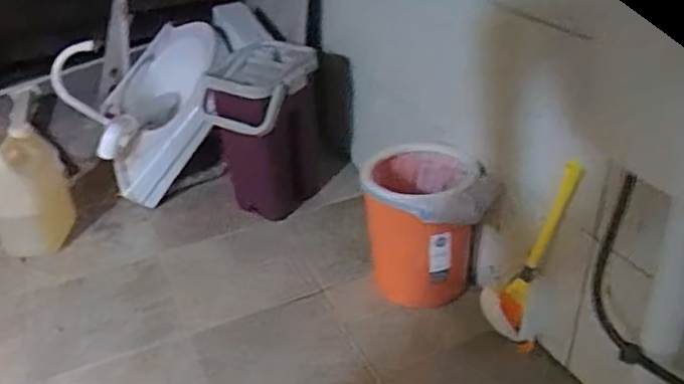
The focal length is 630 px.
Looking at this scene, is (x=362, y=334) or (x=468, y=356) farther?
(x=362, y=334)

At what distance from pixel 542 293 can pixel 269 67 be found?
0.818m

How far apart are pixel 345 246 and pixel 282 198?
1.054ft

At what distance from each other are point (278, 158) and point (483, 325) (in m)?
0.737

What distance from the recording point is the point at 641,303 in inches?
34.23

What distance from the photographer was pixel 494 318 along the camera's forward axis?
3.791 ft

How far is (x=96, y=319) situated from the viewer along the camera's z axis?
51.59 inches

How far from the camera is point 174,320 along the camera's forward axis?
1305mm

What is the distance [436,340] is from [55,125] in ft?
4.684

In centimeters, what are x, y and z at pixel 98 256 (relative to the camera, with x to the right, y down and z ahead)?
(-57.2, 15.2, 148.2)

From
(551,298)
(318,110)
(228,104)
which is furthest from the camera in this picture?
(318,110)

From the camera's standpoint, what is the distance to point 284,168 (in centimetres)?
170.9

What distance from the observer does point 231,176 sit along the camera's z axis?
5.672ft

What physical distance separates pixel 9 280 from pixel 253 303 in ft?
1.837

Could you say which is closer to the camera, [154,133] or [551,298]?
[551,298]

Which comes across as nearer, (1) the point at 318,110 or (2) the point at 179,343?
(2) the point at 179,343

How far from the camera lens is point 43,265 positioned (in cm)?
143.4

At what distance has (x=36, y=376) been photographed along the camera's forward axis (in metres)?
1.196

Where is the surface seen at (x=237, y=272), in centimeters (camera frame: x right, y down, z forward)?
(-24.2, 18.8, 147.1)

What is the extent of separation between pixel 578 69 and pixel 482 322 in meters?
0.506

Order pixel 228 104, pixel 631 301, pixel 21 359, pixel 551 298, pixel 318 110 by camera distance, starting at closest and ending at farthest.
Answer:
pixel 631 301
pixel 551 298
pixel 21 359
pixel 228 104
pixel 318 110

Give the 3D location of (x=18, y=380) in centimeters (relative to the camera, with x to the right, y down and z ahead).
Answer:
(-60.7, 35.4, 118.6)

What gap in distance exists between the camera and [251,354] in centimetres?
125.0
